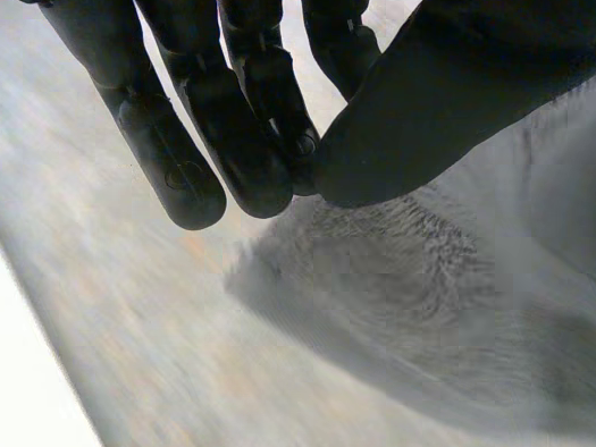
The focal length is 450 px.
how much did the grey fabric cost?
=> Can't tell from a photo.
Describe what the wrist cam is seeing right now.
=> A black robotic hand with several jointed fingers reaches in from the top of the frame. Below it, a soft grey fabric lies on a pale, mottled surface. A bright white area shows at the lower left corner.
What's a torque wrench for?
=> It tightens a bolt or nut to a specific torque so it isn't too loose or too tight.
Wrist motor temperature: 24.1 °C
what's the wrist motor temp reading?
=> 24.1 °C
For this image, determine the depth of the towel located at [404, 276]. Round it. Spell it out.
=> Twenty inches
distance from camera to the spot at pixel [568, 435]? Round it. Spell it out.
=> Eighteen inches
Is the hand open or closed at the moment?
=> It looks partly closed, with the thumb brought in close to the fingers.
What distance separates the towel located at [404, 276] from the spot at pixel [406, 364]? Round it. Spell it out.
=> Four inches
